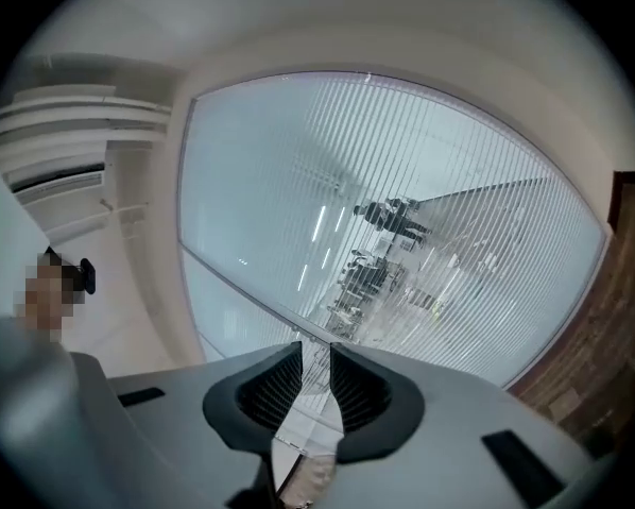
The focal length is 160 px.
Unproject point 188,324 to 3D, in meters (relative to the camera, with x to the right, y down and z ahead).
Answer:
(-1.331, 0.719, 1.287)

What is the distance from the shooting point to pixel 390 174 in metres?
0.396

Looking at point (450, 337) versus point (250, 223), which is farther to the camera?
point (250, 223)

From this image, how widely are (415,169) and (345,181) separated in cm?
19.6

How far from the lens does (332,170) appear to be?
17.87 inches

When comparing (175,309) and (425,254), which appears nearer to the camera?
(425,254)

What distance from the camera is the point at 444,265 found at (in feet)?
1.291

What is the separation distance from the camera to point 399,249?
0.440 meters

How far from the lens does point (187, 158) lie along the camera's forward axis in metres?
0.704

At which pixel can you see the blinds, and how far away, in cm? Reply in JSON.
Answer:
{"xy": [425, 235], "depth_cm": 40.1}

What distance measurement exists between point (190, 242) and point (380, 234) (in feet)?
3.666

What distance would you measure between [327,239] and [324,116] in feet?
1.284

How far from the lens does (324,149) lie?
443 mm

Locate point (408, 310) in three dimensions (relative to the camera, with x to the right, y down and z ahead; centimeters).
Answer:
(30.0, 18.2, 47.3)

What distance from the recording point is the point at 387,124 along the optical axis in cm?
35.4

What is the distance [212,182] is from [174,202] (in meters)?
0.511

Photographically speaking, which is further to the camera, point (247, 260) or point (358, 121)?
point (247, 260)

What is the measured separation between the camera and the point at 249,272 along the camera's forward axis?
0.725m
